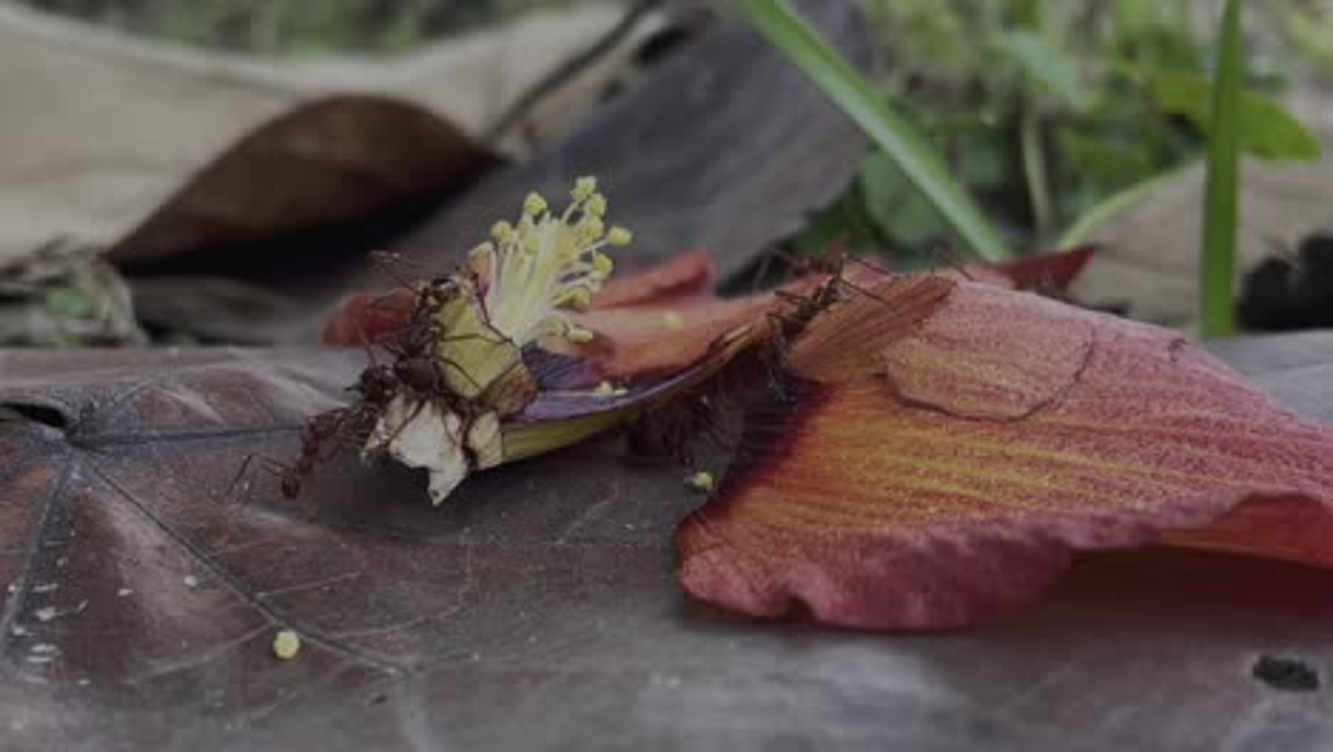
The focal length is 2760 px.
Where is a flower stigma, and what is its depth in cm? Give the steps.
Position in the image: (497, 337)
Opposite edges: (414, 465), (596, 183)
Apparent size = √((596 − 414)² + (465 − 183)²) = 336 px
Physical size ≈ 2.1 cm
Distance from the camera = focal length × physical size / apparent size = 2760 × 2.1 / 336 = 17.2 cm
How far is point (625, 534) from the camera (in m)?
0.168
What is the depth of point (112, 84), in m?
0.328
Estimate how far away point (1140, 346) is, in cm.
16.8
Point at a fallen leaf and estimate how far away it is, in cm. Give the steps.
Position in the image: (306, 180)
Opposite edges: (109, 249), (462, 132)
Apparent size = √((462 − 109)² + (249 − 132)²) = 372 px
Physical size ≈ 4.0 cm
Distance from the camera = focal length × physical size / apparent size = 2760 × 4.0 / 372 = 29.7 cm
